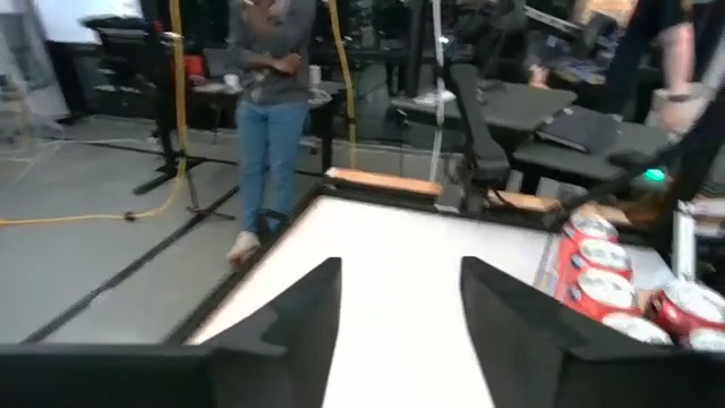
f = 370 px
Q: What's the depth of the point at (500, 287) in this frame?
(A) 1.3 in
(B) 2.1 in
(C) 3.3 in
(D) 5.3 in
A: (C) 3.3 in
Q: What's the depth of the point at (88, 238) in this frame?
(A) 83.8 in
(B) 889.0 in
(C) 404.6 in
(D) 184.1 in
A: (A) 83.8 in
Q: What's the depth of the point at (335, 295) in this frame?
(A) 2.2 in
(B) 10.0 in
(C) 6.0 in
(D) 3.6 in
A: (D) 3.6 in
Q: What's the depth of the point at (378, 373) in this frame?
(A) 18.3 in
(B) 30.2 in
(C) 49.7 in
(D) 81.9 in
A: (A) 18.3 in
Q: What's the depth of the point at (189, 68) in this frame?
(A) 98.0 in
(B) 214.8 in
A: (A) 98.0 in
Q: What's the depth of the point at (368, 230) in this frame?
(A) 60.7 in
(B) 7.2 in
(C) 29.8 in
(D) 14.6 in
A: (C) 29.8 in
